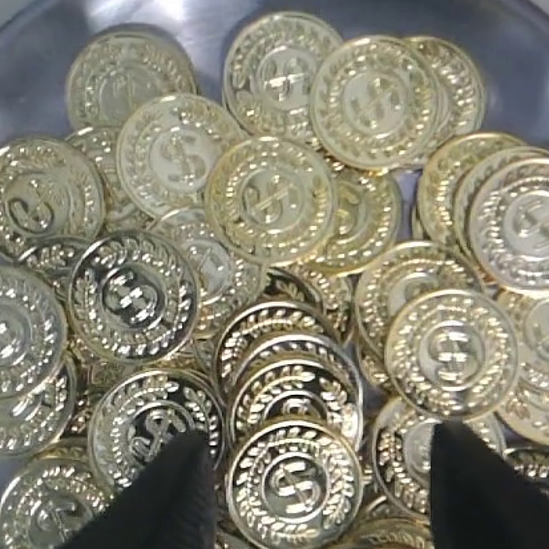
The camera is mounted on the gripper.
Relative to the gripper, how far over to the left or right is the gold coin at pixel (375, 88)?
Something like 1.6 cm to the right.
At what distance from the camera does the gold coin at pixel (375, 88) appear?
The camera is 16.8 cm from the gold coin at pixel (375, 88).
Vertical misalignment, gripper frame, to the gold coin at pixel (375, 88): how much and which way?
It's 6.4 cm up.
